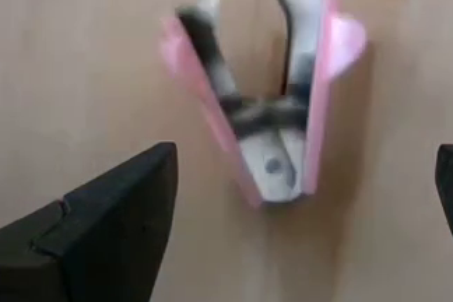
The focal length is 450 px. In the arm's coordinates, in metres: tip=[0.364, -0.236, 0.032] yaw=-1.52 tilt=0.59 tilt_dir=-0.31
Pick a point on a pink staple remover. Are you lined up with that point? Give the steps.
Pink staple remover: pixel (264, 104)
Where the gripper would land: (296, 174)
Error right in the image ≈ -0.009 m
Error up in the image ≈ 0.017 m
Image right, in the arm's axes = (cos(yaw), sin(yaw)) = (cos(-1.52), sin(-1.52)) = (0.051, -0.999)
Image up, in the arm's axes = (-sin(yaw), cos(yaw)) = (0.999, 0.051)
Move = error right × image right + error up × image up = -0.009 × (0.051, -0.999) + 0.017 × (0.999, 0.051) = (0.017, 0.010) m
New position = tip + move = (0.364, -0.236) + (0.017, 0.010) = (0.381, -0.226) m
Length of the move = √(0.017² + 0.010²) = 0.01972 m
Lined up (within 0.02 m)? 0.01972 < 0.02, so yes
